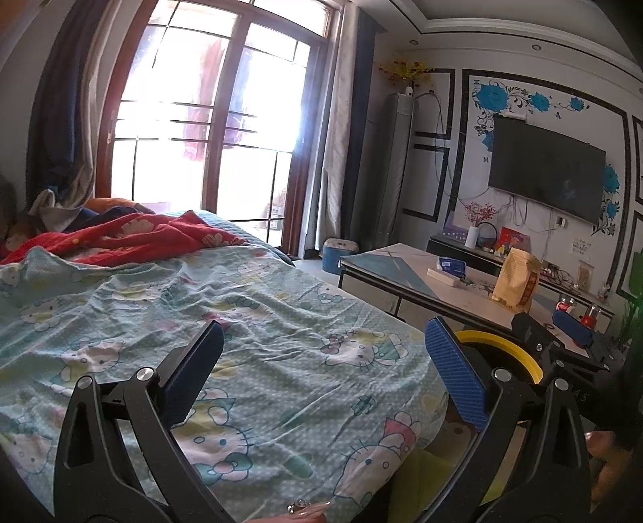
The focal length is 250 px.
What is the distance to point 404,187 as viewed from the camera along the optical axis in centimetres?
246.1

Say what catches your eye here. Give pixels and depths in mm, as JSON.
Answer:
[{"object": "cartoon-print bedsheet", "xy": [261, 322], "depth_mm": 352}, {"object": "red blanket", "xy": [133, 237], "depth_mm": 459}]

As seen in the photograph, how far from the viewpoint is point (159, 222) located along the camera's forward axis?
0.58 m

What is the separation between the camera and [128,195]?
1.22 metres

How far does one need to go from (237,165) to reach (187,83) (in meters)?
0.79

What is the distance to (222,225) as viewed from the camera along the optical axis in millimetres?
1179

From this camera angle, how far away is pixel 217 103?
1417mm

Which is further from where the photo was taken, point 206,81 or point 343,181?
point 343,181

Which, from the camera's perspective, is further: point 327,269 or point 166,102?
point 327,269

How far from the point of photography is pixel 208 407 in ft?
0.62

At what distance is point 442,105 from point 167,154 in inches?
104.77

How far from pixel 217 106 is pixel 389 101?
1.71m

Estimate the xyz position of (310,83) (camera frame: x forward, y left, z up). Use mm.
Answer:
(1883, 105, 1590)

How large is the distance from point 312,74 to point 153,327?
2396mm

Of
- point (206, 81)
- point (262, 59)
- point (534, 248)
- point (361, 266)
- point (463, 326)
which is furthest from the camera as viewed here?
point (534, 248)

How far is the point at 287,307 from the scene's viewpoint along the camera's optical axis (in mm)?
396

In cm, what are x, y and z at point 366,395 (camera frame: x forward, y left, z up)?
(23.7, -4.9, -15.1)

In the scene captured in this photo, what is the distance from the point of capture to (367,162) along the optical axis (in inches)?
93.18
